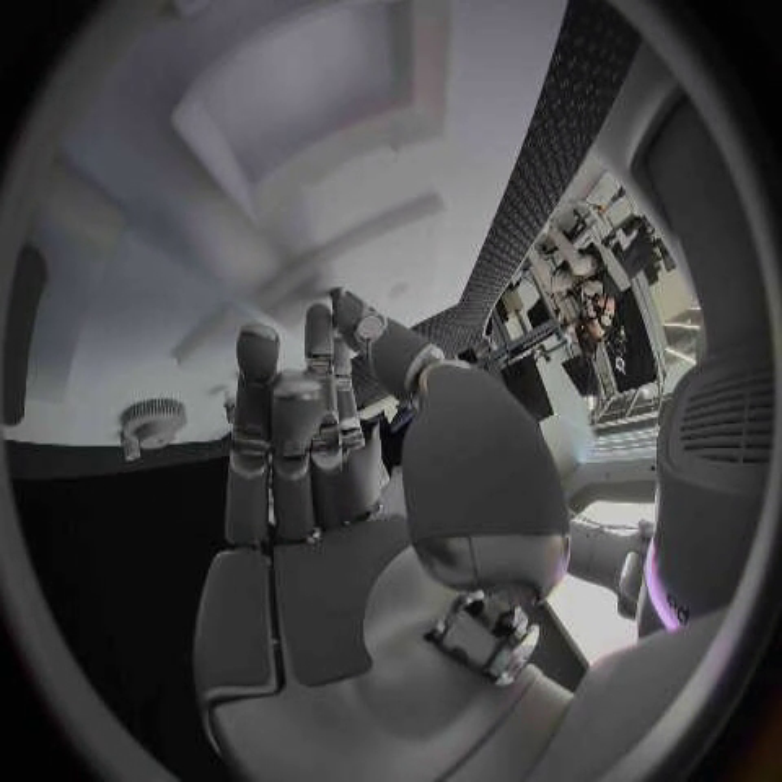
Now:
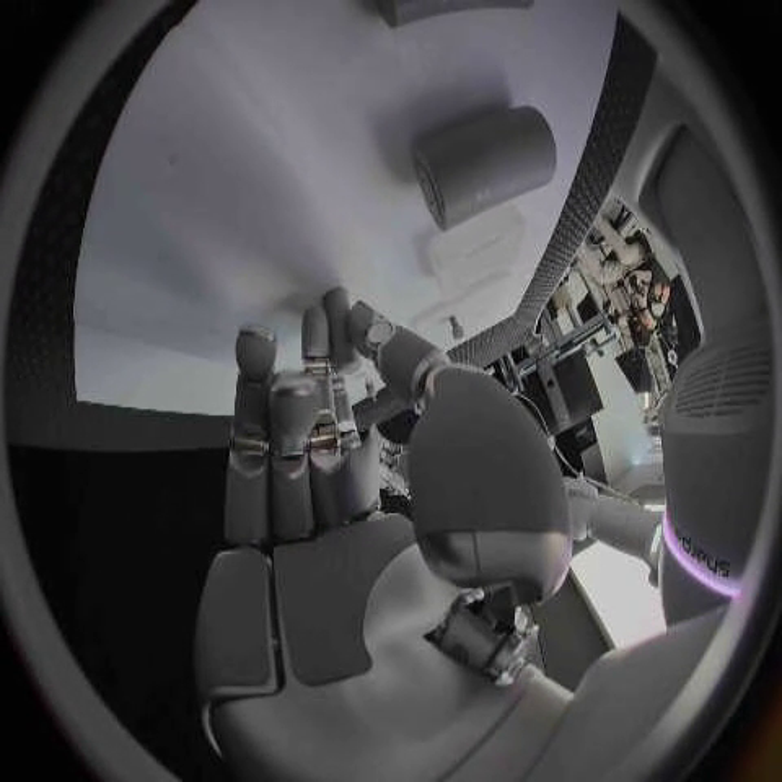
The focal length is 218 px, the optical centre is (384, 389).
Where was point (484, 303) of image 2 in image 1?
[403, 275]
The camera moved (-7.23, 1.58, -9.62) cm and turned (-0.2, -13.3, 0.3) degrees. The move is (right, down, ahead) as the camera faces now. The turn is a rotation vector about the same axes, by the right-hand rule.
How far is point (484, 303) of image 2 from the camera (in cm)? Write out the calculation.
In image 1: (403, 275)
Lens distortion: too large to triangulate
Estimated depth ≈ 23.8 cm
